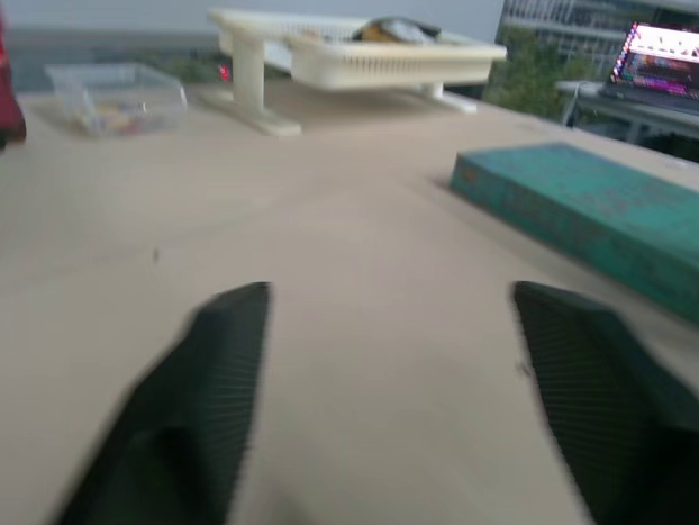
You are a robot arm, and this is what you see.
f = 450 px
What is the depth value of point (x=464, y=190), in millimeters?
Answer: 375
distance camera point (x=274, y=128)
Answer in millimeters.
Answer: 450
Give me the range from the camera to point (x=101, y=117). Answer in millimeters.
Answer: 408
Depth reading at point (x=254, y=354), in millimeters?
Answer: 90
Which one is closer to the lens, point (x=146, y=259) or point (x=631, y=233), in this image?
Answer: point (x=146, y=259)
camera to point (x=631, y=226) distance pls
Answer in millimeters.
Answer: 293
